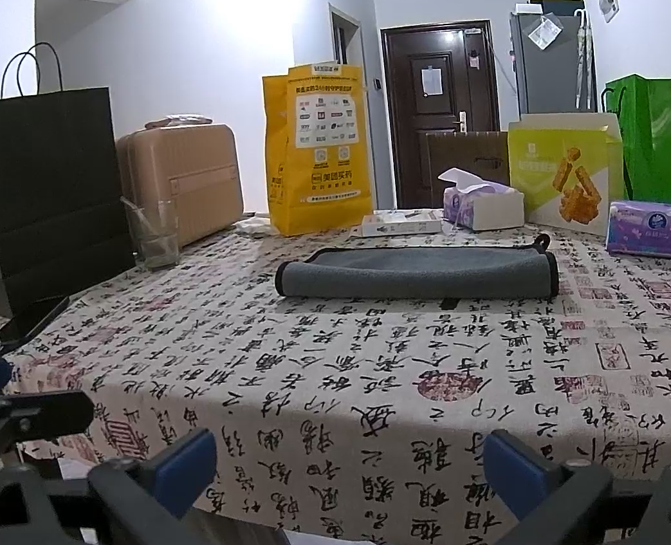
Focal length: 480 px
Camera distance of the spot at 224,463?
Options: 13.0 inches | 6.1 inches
13.0 inches
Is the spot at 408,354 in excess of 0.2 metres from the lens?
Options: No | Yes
Yes
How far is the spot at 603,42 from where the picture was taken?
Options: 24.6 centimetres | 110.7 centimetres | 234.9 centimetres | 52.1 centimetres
234.9 centimetres
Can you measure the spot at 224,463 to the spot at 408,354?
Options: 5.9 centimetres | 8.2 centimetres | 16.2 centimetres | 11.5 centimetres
16.2 centimetres
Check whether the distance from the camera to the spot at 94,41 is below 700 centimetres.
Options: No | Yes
Yes
